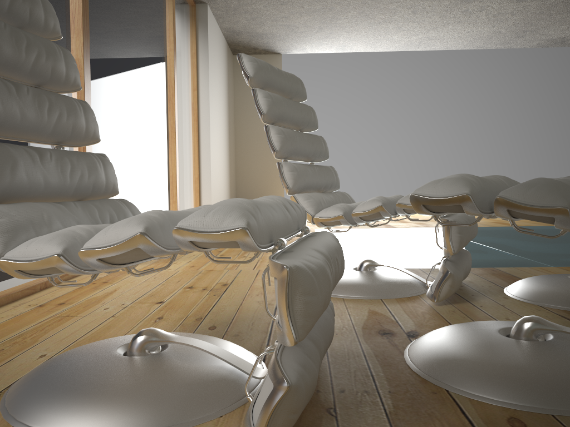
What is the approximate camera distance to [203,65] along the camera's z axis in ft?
17.7

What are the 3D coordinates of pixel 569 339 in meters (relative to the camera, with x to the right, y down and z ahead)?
(0.64, 0.32, 1.10)

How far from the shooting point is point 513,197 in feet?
2.94

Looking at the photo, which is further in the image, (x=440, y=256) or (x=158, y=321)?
(x=440, y=256)

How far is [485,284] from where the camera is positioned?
6.72 ft

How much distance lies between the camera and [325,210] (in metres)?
1.87

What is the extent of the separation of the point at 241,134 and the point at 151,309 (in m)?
5.97

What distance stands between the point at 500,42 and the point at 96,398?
24.7 feet

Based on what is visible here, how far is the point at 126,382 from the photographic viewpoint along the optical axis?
93cm

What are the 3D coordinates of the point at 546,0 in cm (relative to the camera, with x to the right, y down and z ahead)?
(290, -220, 548)

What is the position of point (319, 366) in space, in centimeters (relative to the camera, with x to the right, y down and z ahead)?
(6, 31, 92)

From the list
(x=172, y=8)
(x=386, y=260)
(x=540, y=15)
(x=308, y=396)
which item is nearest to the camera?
(x=308, y=396)

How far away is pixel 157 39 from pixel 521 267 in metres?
3.12

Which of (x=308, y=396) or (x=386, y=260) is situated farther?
(x=386, y=260)

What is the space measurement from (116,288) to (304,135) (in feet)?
3.41

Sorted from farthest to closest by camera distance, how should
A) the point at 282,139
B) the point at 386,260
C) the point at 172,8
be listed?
the point at 172,8 > the point at 386,260 > the point at 282,139

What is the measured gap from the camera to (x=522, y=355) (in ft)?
3.37

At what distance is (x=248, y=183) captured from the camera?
7531mm

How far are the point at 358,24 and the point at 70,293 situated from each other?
5.22 m

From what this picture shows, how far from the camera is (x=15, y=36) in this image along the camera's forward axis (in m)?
1.14

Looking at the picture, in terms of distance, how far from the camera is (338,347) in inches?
50.0

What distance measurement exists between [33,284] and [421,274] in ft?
5.58

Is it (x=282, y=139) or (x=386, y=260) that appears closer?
(x=282, y=139)
